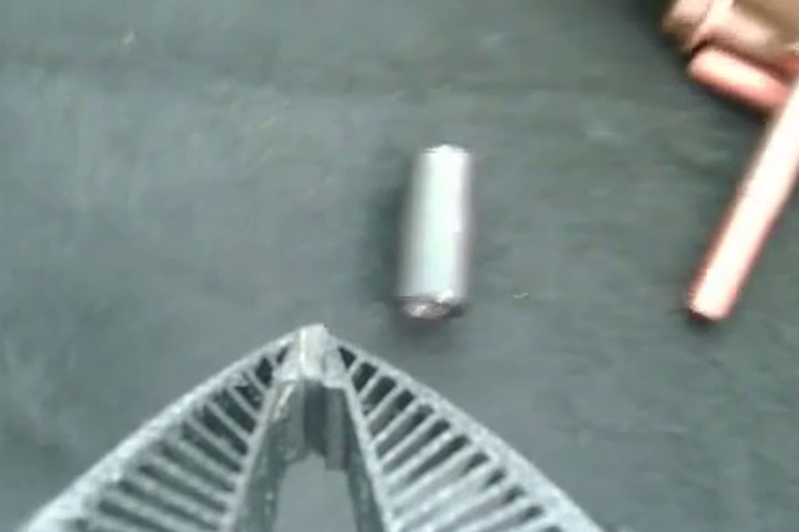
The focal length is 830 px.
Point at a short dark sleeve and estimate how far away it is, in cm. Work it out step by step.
Pixel: (435, 231)
Edge pixels: (430, 316), (439, 145)
Span in the image = √((439 − 430)² + (316 − 145)²) = 171 px
True span ≈ 4.0 cm
Distance = focal length × true span / span in the image = 830 × 4.0 / 171 = 19.4 cm
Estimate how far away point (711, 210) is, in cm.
20.4
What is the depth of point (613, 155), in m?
0.208
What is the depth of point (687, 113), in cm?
21.4
